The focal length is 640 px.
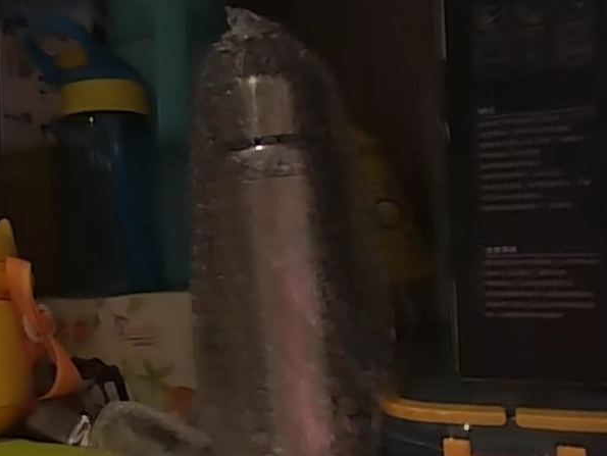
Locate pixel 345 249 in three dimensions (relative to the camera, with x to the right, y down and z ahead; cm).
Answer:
(2.1, 1.1, 33.2)

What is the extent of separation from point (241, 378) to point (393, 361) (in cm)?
7.7

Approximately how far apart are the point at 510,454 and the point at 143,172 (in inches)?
11.62

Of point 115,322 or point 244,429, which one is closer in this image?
point 244,429

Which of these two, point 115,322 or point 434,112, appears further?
point 115,322

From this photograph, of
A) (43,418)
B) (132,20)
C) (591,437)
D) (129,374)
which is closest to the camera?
(591,437)

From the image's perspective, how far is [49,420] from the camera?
1.237ft

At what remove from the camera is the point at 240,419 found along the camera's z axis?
0.319 meters

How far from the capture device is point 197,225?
342 mm

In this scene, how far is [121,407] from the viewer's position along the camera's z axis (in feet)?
1.079

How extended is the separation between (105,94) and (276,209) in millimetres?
193

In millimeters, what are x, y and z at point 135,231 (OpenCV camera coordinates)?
(-118, 2, 443)

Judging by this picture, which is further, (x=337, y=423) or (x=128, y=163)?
(x=128, y=163)

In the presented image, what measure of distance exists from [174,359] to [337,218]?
14.9 cm

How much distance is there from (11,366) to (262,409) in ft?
0.597

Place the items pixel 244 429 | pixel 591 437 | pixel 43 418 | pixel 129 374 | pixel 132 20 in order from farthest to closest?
1. pixel 132 20
2. pixel 129 374
3. pixel 43 418
4. pixel 244 429
5. pixel 591 437

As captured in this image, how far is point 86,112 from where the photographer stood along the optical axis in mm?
440

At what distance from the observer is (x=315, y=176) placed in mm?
321

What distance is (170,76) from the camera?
44.4 centimetres

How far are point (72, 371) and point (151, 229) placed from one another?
0.117 metres

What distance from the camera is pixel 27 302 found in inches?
14.44

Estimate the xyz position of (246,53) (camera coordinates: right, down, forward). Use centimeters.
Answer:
(-2.7, -8.1, 29.5)

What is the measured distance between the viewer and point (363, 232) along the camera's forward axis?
0.334 metres
